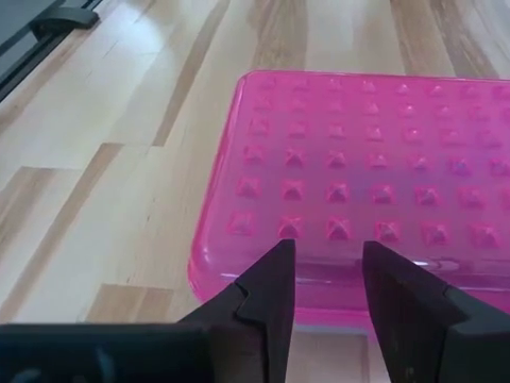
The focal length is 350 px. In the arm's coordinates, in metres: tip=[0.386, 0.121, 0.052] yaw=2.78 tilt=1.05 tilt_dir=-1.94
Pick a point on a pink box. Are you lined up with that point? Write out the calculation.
Pink box: at (470, 170)
Where the gripper would land if it went straight down: (328, 262)
Offset right in the image ≈ 0.059 m
Offset up in the image ≈ 0.042 m
Image right, in the arm's axes = (cos(yaw), sin(yaw)) = (cos(2.78), sin(2.78)) = (-0.935, 0.354)
Image up, in the arm's axes = (-sin(yaw), cos(yaw)) = (-0.354, -0.935)
Move = offset right × image right + offset up × image up = 0.059 × (-0.935, 0.354) + 0.042 × (-0.354, -0.935) = (-0.070, -0.018) m
Goal = tip + move = (0.386, 0.121) + (-0.070, -0.018) = (0.316, 0.103) m
Length of the move = √((-0.070)² + (-0.018)²) = 0.072 m
Lined up (within 0.02 m)? 0.072 ≥ 0.02, so no
